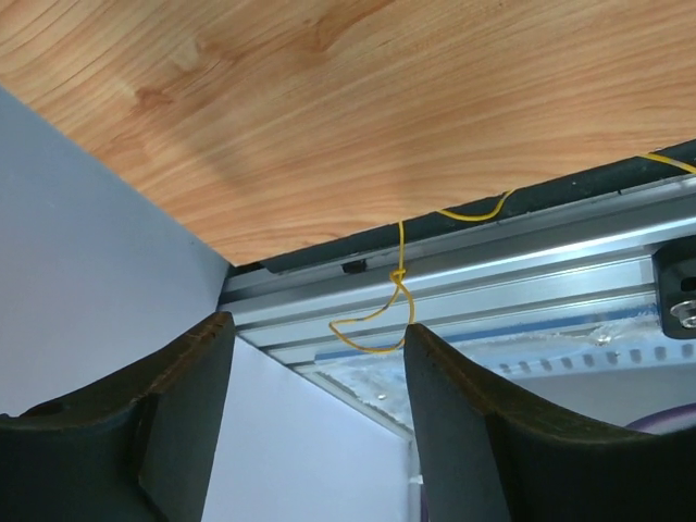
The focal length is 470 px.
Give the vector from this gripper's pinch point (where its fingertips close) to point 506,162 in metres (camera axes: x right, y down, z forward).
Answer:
(0.061, -0.052, 0.006)

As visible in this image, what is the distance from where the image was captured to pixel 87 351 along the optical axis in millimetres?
188

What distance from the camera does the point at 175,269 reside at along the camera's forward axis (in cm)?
23.8

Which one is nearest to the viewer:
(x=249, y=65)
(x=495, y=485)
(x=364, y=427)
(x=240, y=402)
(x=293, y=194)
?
(x=495, y=485)

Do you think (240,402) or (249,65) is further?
(240,402)

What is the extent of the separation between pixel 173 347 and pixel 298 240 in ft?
0.335

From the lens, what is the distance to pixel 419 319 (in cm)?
25.1

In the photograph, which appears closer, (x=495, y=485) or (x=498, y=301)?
(x=495, y=485)

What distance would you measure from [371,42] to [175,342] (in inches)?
3.56

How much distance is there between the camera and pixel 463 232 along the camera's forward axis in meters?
0.207

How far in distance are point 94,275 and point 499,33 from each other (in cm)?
17.6

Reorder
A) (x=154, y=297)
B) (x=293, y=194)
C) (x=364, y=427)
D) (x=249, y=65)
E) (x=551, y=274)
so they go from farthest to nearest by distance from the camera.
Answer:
(x=364, y=427), (x=154, y=297), (x=551, y=274), (x=293, y=194), (x=249, y=65)

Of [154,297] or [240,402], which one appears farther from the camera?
[240,402]

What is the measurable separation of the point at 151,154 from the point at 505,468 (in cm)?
15.0

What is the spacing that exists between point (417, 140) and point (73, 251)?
143mm

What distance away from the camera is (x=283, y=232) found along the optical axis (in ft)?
0.649

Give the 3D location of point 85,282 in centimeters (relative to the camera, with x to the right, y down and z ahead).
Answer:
(-11.1, 0.9, 19.0)

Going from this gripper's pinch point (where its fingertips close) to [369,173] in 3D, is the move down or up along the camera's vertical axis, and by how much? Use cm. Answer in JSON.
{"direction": "up", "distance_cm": 5.0}

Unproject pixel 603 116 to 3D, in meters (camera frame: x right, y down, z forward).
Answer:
(0.073, -0.041, 0.138)

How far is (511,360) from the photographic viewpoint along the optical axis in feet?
0.915

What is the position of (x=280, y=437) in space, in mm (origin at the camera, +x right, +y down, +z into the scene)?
(-43, 112, 293)

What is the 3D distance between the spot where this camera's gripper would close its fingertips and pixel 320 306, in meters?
0.099

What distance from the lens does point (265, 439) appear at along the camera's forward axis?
28.0cm

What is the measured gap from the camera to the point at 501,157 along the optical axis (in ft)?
0.503

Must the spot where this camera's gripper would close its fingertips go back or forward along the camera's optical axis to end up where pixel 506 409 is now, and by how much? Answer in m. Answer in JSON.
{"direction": "back", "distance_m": 0.071}

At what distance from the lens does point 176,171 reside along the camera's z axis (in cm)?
17.1

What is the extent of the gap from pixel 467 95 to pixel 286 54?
0.169 ft
